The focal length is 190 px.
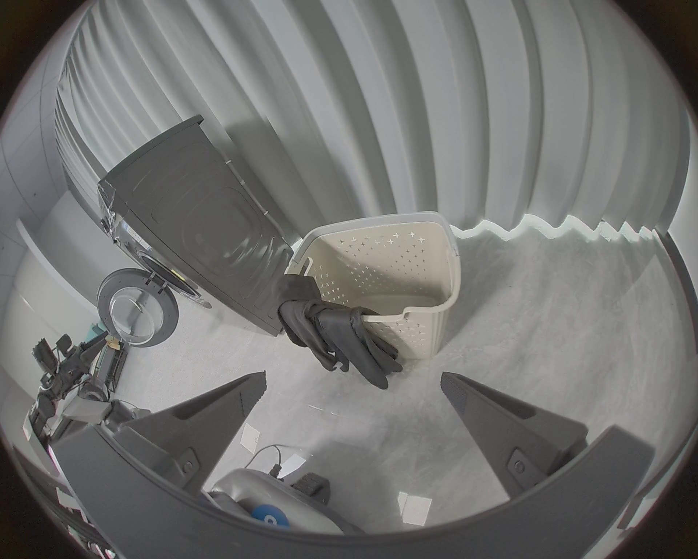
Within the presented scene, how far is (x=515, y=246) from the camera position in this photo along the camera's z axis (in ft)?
2.053

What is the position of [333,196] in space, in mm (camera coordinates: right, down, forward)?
(-72, -370, 805)

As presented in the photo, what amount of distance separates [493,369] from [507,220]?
1.951ft

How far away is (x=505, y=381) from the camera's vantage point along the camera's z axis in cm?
39.9

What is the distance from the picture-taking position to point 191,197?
1.458ft

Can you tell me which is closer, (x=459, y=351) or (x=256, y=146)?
(x=459, y=351)

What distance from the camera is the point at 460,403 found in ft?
0.258

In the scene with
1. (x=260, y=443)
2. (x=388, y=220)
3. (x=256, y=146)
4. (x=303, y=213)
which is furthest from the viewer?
(x=303, y=213)

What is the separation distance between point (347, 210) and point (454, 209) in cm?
48.0

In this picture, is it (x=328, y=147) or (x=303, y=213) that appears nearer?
(x=328, y=147)

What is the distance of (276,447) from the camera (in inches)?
19.88

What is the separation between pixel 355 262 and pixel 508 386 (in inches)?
23.45

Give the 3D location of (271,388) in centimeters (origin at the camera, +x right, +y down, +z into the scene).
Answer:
(-31.2, 43.7, 65.8)

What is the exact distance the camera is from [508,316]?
497mm

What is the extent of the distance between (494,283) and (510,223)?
292 mm

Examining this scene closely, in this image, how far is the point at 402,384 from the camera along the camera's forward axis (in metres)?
0.516

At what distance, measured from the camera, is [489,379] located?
0.422m

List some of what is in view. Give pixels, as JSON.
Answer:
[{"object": "cable", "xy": [280, 459]}]
